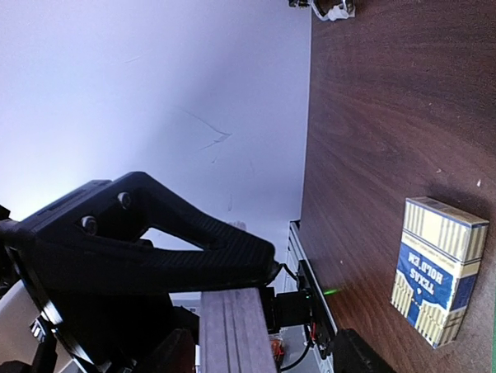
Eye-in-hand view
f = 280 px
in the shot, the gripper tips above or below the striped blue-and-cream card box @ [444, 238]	below
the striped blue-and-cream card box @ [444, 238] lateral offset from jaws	112 mm right
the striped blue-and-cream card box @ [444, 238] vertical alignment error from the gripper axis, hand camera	5 mm up
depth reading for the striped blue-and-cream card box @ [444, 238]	145 mm
